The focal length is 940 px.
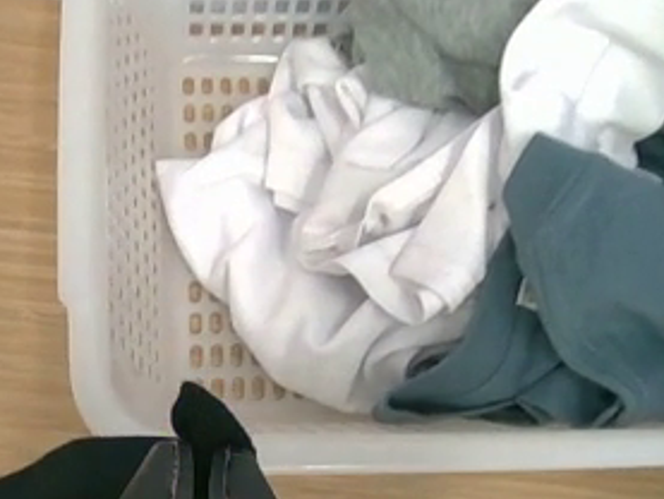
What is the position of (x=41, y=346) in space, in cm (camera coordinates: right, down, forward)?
(-13.6, 4.5, 42.7)

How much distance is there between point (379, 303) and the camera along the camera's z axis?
39.0 centimetres

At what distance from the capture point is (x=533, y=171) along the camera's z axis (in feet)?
1.22

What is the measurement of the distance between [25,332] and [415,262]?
0.18m

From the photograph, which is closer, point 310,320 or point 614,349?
point 614,349

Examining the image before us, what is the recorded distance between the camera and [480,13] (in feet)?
1.36

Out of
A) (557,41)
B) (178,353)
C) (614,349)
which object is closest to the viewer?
(614,349)

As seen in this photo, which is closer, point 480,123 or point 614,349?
point 614,349

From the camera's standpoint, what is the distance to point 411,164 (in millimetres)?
413

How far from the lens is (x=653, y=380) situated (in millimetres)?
373

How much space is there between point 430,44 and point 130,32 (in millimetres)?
130

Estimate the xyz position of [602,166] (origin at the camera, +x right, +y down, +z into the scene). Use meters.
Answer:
(0.099, -0.029, 0.368)

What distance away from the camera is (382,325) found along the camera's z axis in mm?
400

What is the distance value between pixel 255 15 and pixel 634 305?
0.776 ft

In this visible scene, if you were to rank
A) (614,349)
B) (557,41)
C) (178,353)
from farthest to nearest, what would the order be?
(178,353) → (557,41) → (614,349)

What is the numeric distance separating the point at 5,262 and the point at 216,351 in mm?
111

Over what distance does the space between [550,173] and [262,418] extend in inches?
6.31

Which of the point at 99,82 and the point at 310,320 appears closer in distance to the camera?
the point at 99,82

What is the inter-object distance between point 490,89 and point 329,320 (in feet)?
0.41

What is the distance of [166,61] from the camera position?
469 mm

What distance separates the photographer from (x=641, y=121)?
41.6 centimetres

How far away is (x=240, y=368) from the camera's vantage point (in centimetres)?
43.4

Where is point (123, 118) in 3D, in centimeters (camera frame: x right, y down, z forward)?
(-8.8, -5.4, 39.5)
